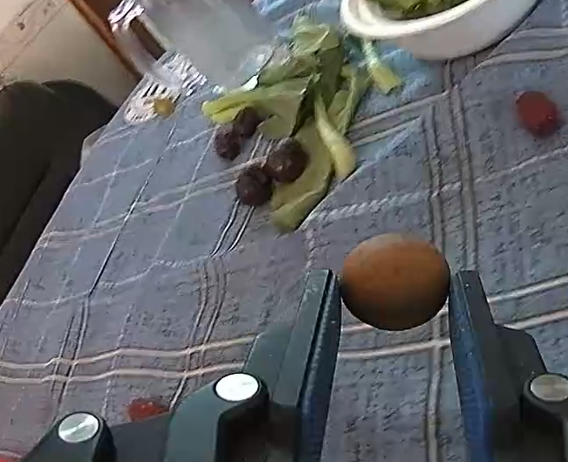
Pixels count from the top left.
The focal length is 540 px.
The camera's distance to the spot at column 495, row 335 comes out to 0.09m.
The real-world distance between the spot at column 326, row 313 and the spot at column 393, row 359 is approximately 0.12m.
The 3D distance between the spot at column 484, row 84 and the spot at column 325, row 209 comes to 0.11m.
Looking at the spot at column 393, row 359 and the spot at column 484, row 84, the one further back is the spot at column 484, row 84.
